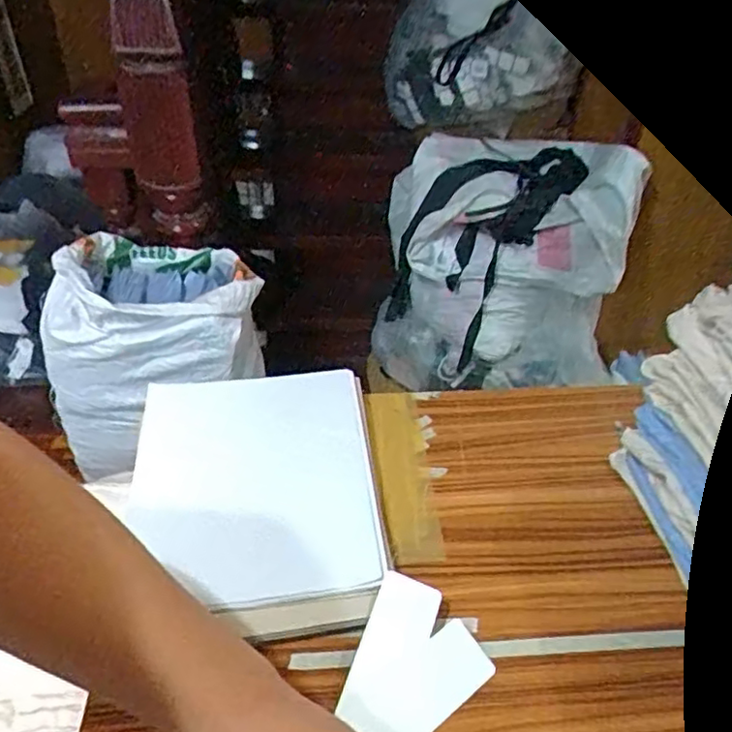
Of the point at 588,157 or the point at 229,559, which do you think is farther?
the point at 588,157

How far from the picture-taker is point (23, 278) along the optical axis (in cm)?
192.0

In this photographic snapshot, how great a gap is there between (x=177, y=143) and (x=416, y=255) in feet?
1.723

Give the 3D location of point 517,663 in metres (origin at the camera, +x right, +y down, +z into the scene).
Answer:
(0.109, 0.215, 0.467)

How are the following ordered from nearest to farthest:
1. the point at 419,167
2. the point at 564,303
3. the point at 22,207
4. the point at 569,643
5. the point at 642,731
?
the point at 642,731
the point at 569,643
the point at 564,303
the point at 419,167
the point at 22,207

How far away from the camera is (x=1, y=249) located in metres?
1.979

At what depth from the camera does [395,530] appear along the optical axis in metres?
0.549

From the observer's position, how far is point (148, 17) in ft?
3.846

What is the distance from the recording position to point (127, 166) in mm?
1335

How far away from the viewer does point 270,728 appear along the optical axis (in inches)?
11.86

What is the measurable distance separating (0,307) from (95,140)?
2.632 feet

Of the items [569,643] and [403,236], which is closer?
[569,643]

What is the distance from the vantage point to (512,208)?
4.370 ft

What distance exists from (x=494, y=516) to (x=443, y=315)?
900 millimetres

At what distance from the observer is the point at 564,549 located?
542 mm

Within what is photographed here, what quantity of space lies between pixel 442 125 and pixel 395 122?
146 millimetres

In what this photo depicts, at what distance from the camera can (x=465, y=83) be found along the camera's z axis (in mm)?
1435

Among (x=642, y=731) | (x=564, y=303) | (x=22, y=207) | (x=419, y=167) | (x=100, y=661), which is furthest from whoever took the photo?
(x=22, y=207)

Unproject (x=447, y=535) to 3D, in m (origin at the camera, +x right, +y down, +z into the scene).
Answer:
(0.070, 0.145, 0.550)

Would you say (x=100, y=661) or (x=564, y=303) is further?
(x=564, y=303)

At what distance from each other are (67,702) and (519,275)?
1.055 meters

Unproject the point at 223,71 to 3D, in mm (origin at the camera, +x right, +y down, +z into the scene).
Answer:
(-436, -900, 1974)

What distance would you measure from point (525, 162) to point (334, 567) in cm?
118.6
